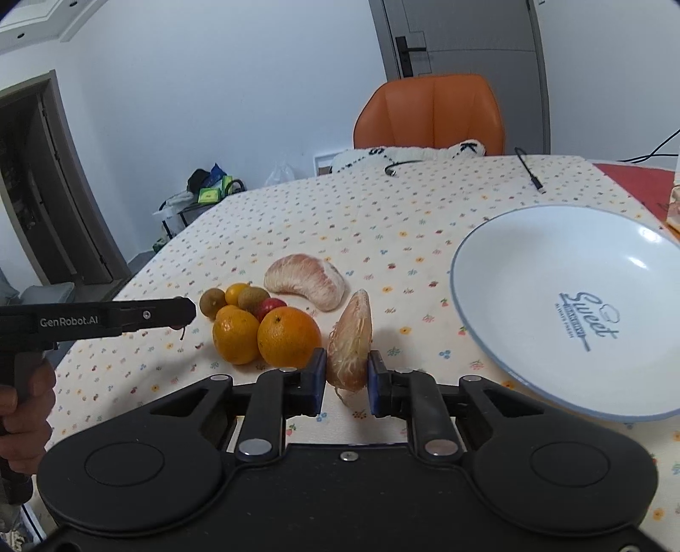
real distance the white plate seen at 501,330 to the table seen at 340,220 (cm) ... 25.0
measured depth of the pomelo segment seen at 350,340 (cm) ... 12.5
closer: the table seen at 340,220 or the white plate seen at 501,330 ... white plate
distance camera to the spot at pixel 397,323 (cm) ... 21.5
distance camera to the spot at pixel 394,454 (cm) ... 5.5
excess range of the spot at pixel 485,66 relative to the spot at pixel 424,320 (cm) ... 104.1
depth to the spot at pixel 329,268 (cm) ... 26.0
